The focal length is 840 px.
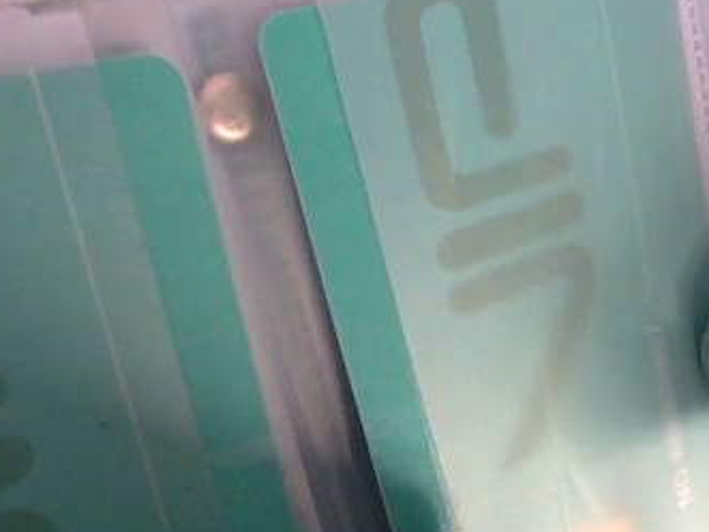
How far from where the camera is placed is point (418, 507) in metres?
0.090

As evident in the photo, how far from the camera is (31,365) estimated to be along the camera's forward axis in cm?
6.8

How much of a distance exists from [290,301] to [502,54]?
3.5 cm

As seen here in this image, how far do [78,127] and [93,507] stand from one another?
31 mm

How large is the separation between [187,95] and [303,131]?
0.040 ft

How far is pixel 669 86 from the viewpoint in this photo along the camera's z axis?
0.101m

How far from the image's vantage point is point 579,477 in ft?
0.329

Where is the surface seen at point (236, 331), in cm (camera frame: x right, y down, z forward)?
(-1.0, 0.6, 7.6)

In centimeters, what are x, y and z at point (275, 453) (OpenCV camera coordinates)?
(-0.7, 1.8, 8.0)

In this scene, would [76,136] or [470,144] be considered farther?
[470,144]

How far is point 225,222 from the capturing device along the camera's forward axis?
78mm

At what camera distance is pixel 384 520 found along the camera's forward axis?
0.090 meters

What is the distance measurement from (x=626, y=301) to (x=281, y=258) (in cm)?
4.5

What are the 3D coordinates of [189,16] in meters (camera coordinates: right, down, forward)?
(-0.014, -0.022, 0.075)

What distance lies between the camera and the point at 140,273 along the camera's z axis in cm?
7.1

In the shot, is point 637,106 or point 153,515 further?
point 637,106

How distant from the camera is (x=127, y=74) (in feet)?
0.227

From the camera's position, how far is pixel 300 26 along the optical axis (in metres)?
0.079
